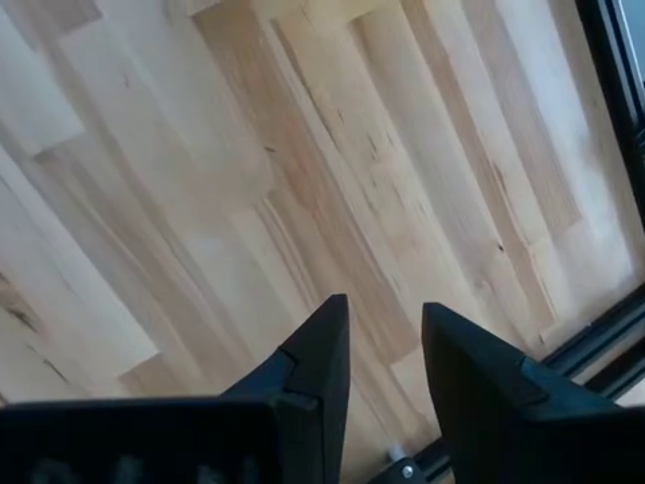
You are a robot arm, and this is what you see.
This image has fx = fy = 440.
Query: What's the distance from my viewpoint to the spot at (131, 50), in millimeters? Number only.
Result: 273
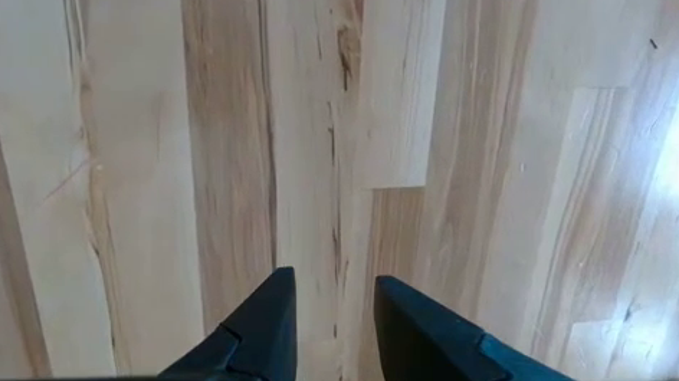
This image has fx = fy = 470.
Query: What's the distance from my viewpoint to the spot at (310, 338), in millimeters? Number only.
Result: 294
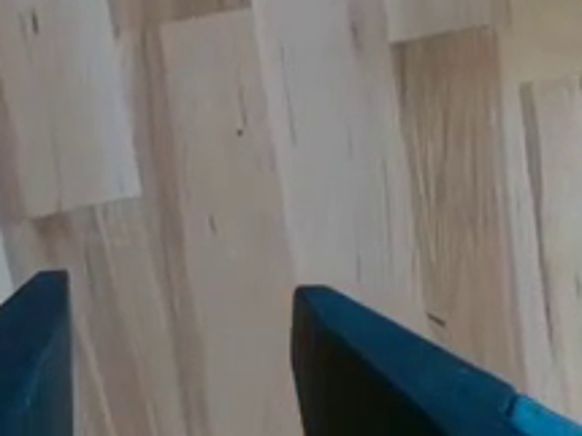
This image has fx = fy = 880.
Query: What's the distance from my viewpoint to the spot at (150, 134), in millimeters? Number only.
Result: 264
